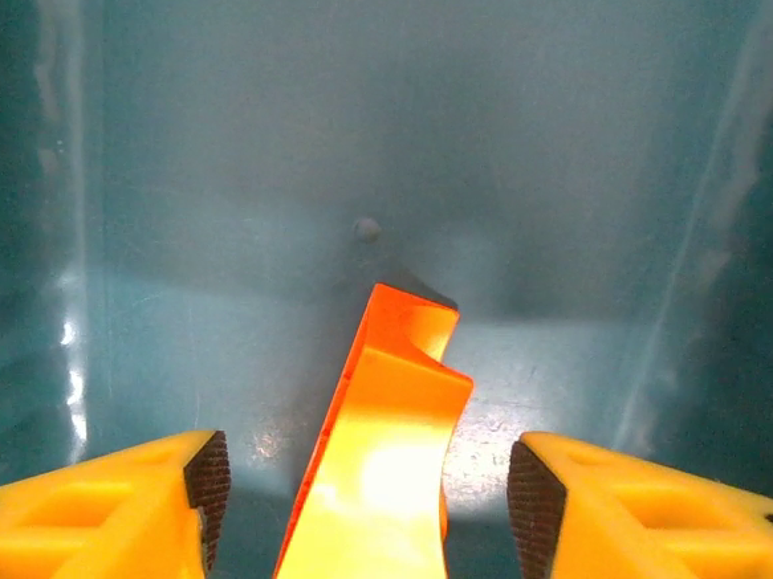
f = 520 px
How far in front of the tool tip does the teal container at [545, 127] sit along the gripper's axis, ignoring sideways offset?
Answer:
Around 0.032 metres.
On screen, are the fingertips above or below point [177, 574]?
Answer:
Above.
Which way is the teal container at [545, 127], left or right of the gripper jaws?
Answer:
Right.
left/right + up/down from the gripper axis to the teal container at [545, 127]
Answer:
Right by 0.034 metres / up by 0.052 metres.
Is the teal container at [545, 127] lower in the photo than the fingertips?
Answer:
No.
